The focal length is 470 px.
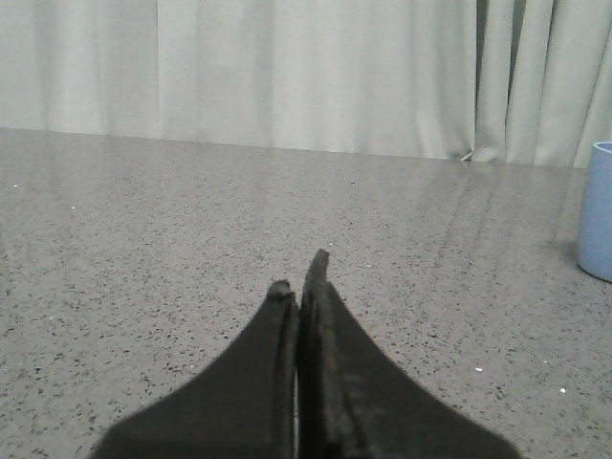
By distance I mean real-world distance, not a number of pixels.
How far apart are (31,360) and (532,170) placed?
73.6 centimetres

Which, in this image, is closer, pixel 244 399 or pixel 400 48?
pixel 244 399

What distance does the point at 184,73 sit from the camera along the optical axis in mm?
737

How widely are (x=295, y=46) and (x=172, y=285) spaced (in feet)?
1.659

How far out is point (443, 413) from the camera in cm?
6.5

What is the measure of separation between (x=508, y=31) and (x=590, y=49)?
137mm

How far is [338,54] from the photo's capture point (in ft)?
2.410

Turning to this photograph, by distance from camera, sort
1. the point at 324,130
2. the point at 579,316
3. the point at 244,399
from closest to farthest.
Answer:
the point at 244,399 < the point at 579,316 < the point at 324,130

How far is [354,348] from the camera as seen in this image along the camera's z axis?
0.279ft

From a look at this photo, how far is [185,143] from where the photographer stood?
0.766 meters

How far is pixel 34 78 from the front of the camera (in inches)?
29.23

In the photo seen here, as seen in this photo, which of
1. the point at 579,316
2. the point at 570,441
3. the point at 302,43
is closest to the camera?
the point at 570,441

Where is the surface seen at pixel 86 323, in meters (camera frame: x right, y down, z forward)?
(-0.132, 0.069, 0.284)

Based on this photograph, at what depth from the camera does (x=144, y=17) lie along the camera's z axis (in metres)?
0.706

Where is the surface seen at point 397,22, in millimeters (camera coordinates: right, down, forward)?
(138, -283, 718)

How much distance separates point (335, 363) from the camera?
0.259 ft

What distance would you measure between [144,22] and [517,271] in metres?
0.620

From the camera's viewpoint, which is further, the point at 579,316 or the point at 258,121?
the point at 258,121

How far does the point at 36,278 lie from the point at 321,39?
54.6 centimetres

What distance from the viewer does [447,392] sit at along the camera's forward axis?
249 mm

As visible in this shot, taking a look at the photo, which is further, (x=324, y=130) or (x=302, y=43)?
(x=324, y=130)

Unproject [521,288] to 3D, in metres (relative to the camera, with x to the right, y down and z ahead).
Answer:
(0.167, 0.062, 0.367)

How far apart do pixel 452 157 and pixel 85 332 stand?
2.177ft
